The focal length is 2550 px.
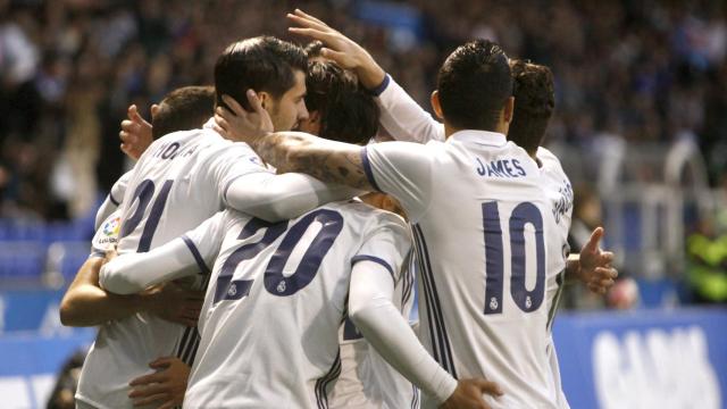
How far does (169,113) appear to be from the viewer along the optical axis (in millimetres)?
10023

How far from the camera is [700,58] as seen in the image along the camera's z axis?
4628 cm

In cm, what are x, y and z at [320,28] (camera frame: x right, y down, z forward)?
(-16, -66, 955)

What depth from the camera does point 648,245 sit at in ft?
102

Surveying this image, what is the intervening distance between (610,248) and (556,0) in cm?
1697

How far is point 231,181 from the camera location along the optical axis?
8570 millimetres

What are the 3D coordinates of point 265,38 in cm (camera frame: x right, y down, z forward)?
(-36, -60, 922)

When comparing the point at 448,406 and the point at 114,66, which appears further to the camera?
the point at 114,66

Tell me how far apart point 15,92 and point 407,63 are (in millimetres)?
9200

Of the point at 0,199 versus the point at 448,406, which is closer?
the point at 448,406

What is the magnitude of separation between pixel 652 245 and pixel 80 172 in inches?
298

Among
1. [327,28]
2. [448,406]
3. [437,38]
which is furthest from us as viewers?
[437,38]

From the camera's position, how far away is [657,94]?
44.3m

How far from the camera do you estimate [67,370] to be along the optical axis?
13.5 m

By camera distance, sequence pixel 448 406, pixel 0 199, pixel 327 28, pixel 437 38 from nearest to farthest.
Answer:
pixel 448 406 → pixel 327 28 → pixel 0 199 → pixel 437 38

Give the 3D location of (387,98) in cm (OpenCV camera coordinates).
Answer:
(9, -39, 945)

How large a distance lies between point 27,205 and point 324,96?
1743 cm

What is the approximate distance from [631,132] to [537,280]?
32.1 m

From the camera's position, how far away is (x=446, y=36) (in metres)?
39.8

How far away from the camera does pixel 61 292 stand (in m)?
22.7

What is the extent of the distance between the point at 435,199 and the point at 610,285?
191cm

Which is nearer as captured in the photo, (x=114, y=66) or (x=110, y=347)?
(x=110, y=347)

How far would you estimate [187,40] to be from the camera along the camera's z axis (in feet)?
102
